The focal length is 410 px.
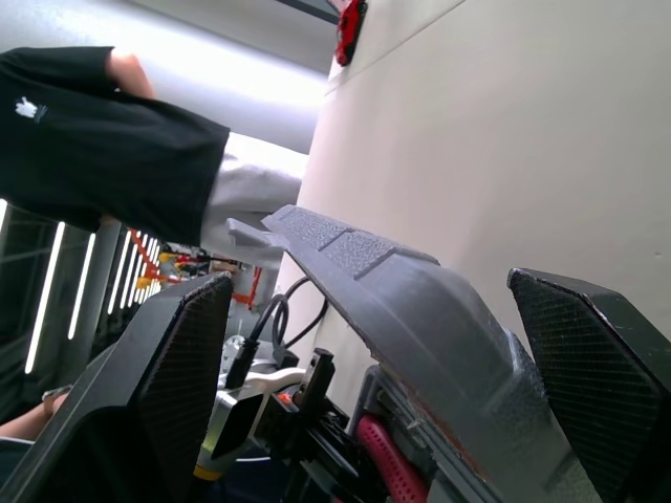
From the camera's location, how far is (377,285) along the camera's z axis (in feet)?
0.280

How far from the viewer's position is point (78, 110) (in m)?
0.895

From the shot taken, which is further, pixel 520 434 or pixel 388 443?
pixel 388 443

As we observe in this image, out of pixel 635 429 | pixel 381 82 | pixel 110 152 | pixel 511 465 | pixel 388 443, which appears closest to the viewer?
pixel 635 429

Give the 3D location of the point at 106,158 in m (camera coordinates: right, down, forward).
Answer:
(-0.520, -0.209, 0.900)

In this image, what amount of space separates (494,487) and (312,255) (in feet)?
0.226

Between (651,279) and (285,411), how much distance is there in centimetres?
23.0

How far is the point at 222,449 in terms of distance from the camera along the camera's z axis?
0.276 meters

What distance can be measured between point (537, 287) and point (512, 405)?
0.025 m

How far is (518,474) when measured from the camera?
8.1 centimetres

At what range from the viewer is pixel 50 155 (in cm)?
89.1

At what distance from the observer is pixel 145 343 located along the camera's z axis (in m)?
0.064

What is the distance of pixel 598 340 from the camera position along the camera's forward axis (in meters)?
0.069

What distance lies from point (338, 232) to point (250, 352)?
8.16 inches

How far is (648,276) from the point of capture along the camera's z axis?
0.468 feet

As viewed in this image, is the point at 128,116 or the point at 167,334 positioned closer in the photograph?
the point at 167,334

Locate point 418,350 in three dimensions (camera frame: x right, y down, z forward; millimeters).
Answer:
(15, 19, 79)
